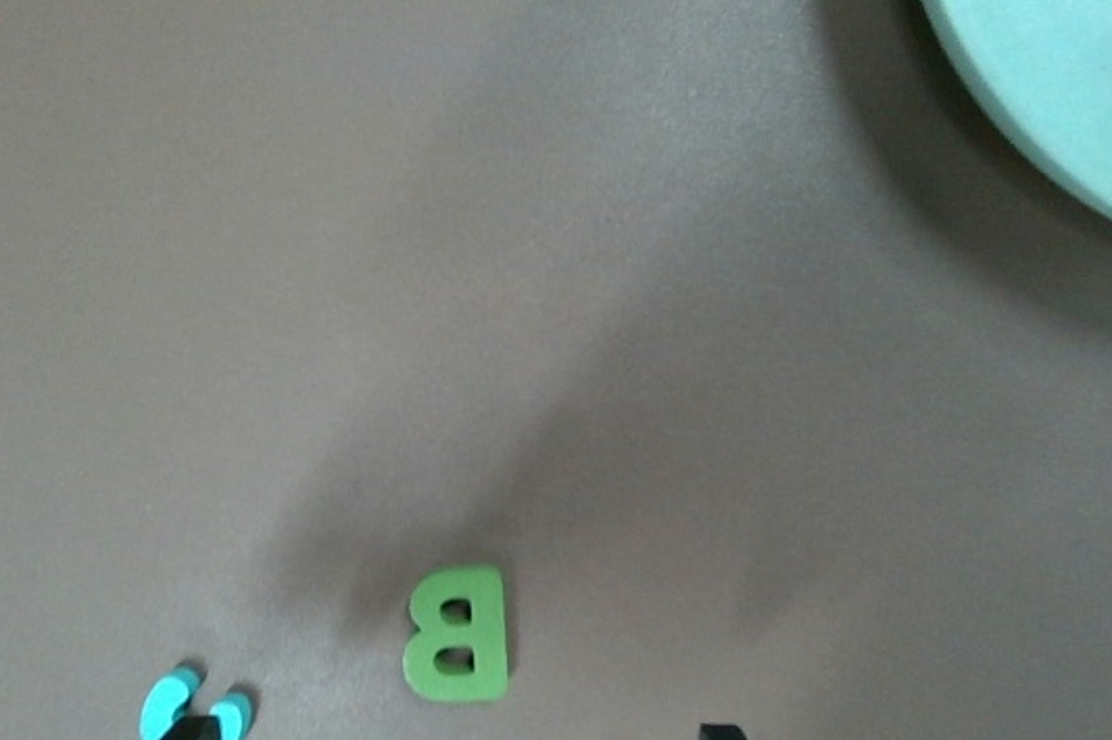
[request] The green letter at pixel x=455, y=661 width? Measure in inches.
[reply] 0.9 in.
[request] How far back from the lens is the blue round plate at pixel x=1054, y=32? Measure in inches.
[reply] 7.3 in.
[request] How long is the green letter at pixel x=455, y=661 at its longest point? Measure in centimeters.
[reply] 3.2 cm.
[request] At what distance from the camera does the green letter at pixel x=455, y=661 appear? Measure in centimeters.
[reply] 19.9 cm.
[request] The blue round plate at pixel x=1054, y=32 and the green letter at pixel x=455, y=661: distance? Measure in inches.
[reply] 8.0 in.
